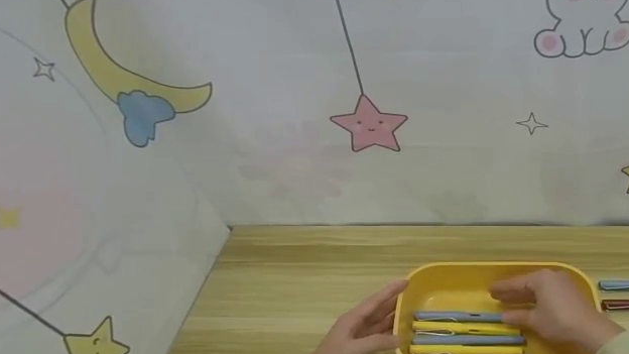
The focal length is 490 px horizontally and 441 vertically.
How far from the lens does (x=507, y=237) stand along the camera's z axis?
71.2 centimetres

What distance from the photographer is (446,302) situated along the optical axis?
625mm

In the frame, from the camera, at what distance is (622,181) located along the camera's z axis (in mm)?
628

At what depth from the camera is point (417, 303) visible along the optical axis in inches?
25.07

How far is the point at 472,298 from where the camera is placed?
2.016 ft

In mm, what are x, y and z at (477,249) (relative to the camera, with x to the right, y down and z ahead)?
(236, 120, 696)

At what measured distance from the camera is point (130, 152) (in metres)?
0.682

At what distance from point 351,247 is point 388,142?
0.657 feet

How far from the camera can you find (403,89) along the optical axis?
2.048ft

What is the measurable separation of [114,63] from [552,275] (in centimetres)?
59.0

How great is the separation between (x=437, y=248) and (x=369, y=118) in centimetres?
23.8

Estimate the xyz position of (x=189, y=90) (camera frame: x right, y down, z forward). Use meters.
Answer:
(-0.151, -0.121, 0.701)

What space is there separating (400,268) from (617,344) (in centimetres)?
33.7

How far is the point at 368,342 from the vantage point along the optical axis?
0.542m

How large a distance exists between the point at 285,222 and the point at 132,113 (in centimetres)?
28.2

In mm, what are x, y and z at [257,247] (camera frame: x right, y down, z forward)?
(-83, 124, 823)

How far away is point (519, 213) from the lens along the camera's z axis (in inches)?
28.04
